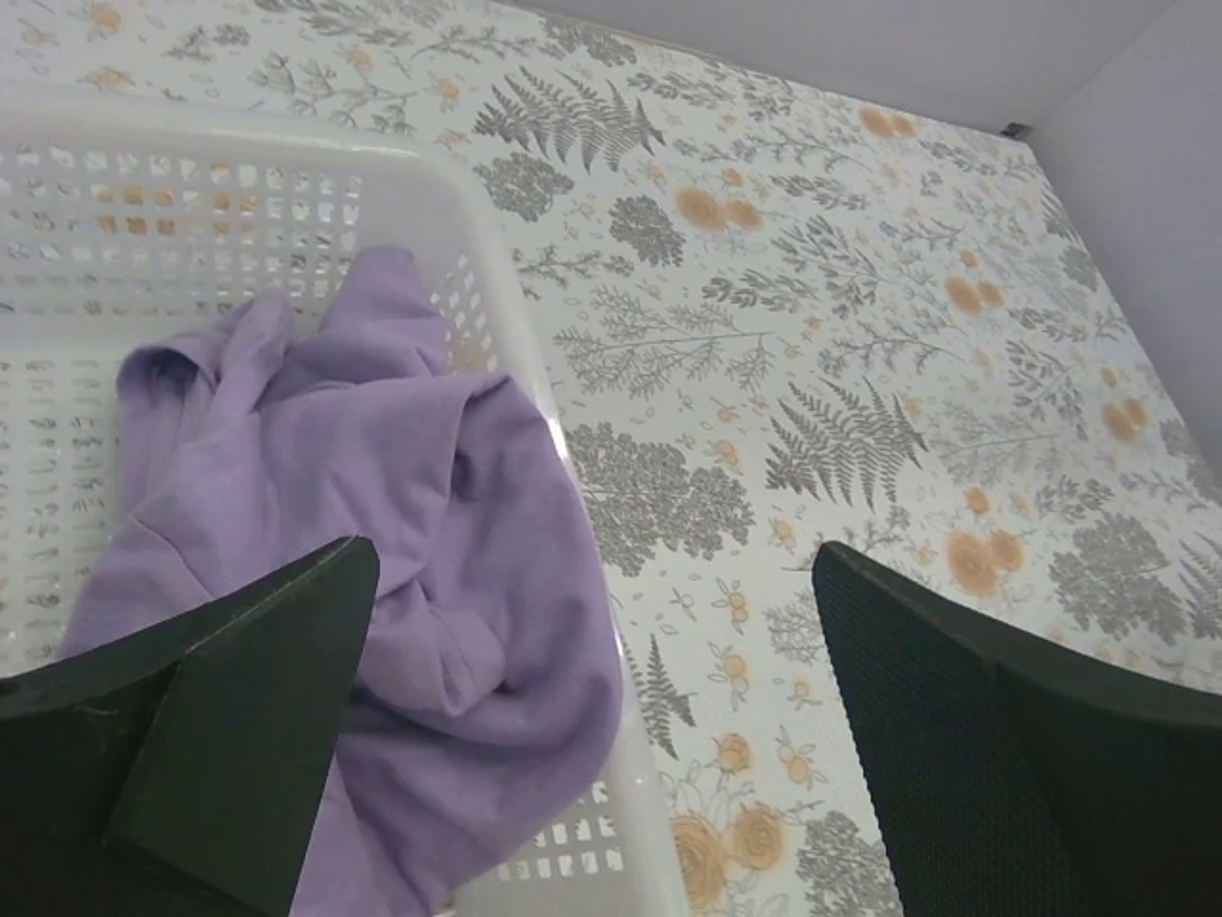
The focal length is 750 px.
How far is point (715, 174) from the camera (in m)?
0.57
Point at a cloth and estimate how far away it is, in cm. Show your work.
Pixel: (273, 444)
Edges: (149, 347), (541, 824)
Apparent size = √((541 − 149)² + (824 − 347)²) = 617 px
Physical size ≈ 23.5 cm
Distance from the camera = focal length × physical size ÷ apparent size = 750 × 23.5 ÷ 617 = 28.6 cm
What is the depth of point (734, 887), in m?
0.34
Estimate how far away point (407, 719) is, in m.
0.25
